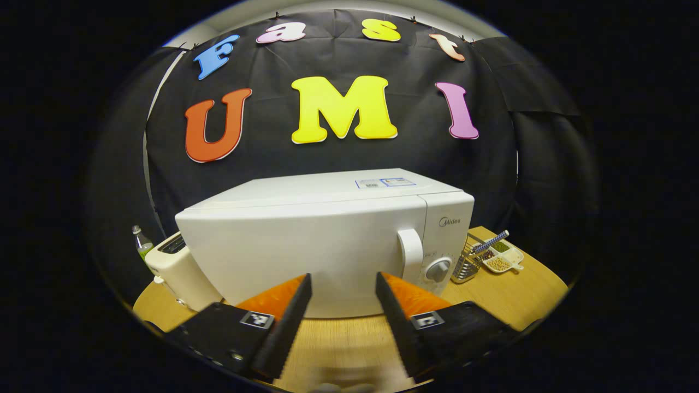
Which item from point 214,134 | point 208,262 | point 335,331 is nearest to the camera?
point 208,262

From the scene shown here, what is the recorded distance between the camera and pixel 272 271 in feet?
0.551

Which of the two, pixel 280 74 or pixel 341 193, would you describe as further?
pixel 280 74

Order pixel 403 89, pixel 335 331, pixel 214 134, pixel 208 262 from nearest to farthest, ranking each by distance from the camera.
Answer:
pixel 208 262 < pixel 335 331 < pixel 214 134 < pixel 403 89

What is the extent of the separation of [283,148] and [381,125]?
32.7 cm

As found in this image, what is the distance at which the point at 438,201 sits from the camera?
0.524 feet

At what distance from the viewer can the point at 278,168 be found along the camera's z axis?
0.504m

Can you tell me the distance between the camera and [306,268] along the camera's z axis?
170 millimetres

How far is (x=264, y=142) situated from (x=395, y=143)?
42.2cm

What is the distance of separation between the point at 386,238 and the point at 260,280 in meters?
0.160

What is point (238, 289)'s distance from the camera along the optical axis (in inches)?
7.08

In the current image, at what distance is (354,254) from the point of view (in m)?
0.168

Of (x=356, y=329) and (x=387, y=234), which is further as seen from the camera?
(x=356, y=329)

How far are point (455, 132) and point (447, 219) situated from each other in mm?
558

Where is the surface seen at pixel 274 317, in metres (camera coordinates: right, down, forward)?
(-0.038, 0.070, 0.065)

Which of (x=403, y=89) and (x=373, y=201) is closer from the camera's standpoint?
(x=373, y=201)

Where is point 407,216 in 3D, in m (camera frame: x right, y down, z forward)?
(0.057, 0.020, 0.161)

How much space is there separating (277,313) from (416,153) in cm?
59.4

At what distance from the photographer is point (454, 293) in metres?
0.255

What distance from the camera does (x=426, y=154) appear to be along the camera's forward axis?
1.774 feet

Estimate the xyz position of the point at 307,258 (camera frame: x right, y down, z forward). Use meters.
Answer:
(-0.042, 0.069, 0.165)

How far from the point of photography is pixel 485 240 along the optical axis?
1.255 ft

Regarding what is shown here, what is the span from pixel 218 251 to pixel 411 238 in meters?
0.217
